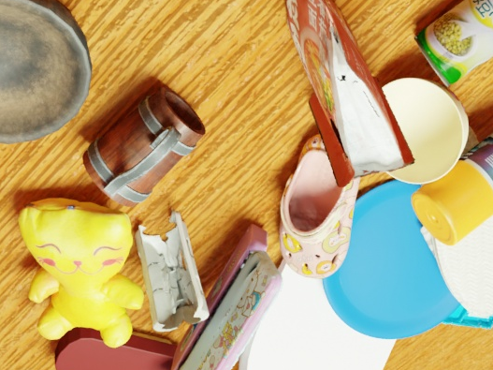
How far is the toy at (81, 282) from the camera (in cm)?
99.9
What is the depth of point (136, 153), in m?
0.851
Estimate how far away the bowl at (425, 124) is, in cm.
96.8
